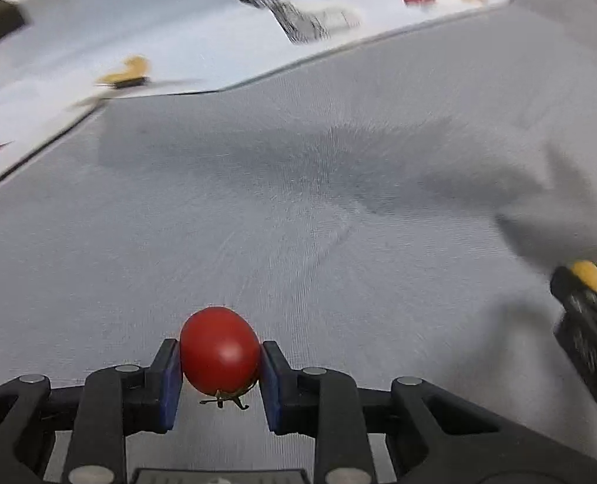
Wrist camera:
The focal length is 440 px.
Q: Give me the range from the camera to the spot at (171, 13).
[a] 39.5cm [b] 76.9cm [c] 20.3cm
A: a
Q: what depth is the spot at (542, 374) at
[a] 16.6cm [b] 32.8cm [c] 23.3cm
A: c
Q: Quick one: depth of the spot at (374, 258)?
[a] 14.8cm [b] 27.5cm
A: b
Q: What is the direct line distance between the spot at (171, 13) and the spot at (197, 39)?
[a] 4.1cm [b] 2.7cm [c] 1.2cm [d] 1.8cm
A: a
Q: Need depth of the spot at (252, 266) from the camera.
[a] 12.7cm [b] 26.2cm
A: b
